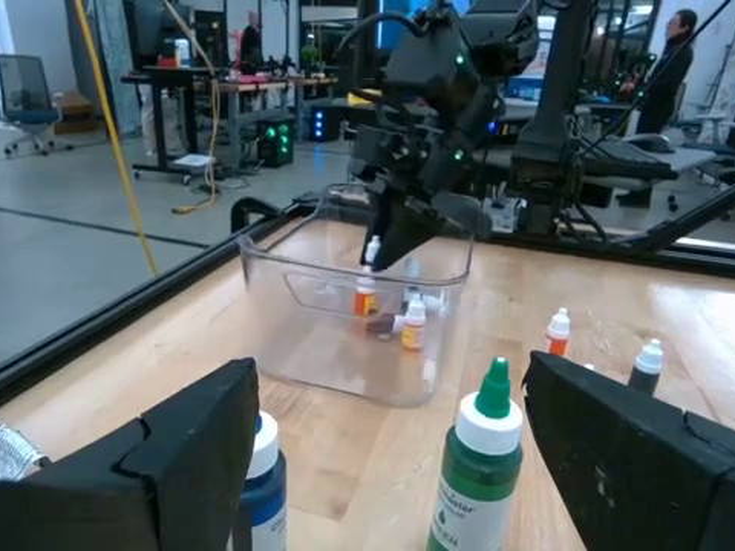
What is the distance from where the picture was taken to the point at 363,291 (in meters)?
0.326

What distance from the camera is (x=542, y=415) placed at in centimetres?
9.8

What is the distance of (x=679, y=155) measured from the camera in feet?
3.571

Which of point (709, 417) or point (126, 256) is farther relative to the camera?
point (126, 256)

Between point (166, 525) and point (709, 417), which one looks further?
point (709, 417)

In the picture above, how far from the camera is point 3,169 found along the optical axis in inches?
151.15

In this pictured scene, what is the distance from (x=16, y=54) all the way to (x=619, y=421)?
4.853 metres

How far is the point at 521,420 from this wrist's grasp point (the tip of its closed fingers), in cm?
13.3

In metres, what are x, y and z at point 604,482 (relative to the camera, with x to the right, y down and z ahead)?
(0.038, 0.033, 0.080)

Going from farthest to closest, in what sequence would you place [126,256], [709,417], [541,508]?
[126,256]
[709,417]
[541,508]

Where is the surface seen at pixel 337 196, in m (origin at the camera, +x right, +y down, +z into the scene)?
(-0.036, -0.092, 0.577)

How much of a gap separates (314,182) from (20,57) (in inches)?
100.45

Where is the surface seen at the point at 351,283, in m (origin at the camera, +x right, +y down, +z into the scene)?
(-0.011, 0.006, 0.327)

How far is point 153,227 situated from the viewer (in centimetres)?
278.3

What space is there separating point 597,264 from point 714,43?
3.882 metres

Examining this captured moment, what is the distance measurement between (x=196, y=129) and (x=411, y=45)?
11.390 feet

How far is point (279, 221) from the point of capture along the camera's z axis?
28.90 inches

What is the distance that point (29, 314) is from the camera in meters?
1.956

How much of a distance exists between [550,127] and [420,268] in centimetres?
31.2

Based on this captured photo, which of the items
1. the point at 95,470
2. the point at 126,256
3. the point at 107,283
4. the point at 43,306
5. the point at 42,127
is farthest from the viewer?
the point at 42,127

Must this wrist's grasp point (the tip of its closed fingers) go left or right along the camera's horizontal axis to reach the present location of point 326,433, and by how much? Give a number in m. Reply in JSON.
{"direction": "left", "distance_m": 0.033}

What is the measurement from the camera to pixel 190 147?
11.597ft

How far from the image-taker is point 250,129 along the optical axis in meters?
3.755

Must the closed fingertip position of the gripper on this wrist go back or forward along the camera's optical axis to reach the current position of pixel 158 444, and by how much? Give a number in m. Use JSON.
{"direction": "back", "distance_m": 0.045}

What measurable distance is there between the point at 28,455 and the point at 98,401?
95mm

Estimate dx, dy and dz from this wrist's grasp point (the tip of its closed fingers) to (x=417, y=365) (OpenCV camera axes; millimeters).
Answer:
(30, 42, 236)

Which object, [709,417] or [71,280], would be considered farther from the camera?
[71,280]
